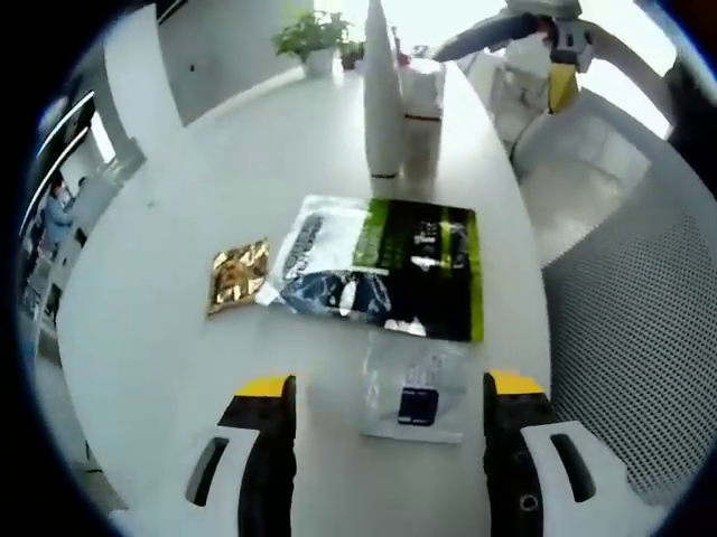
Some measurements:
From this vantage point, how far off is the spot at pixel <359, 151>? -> About 26.6 cm from the camera.
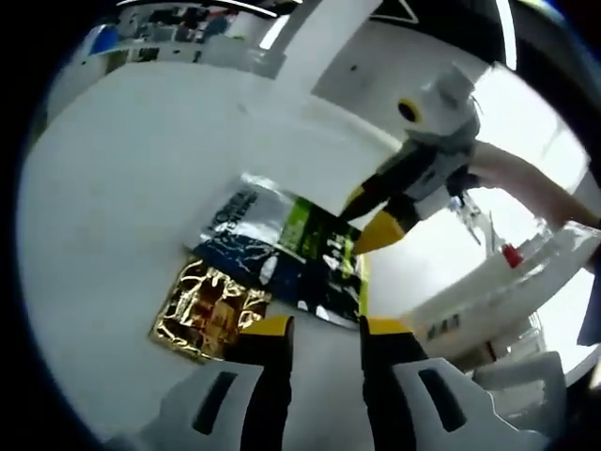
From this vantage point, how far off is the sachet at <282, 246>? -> About 15.9 cm from the camera.
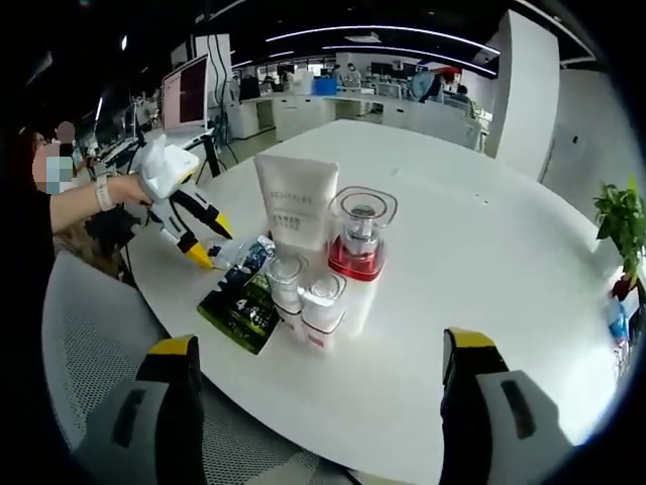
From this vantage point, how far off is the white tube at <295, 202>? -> About 13.5 cm from the camera.
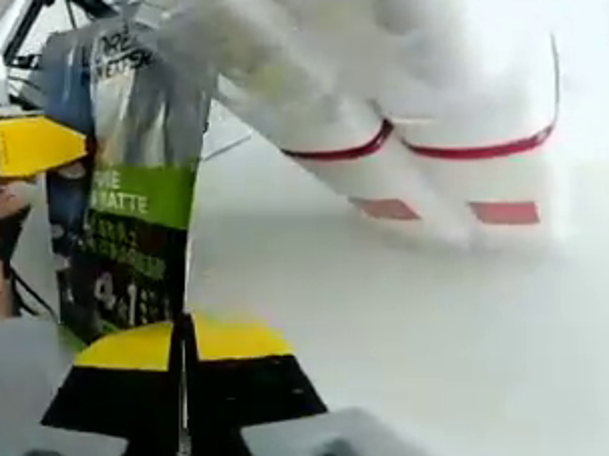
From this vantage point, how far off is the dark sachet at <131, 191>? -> About 14.0 cm from the camera.
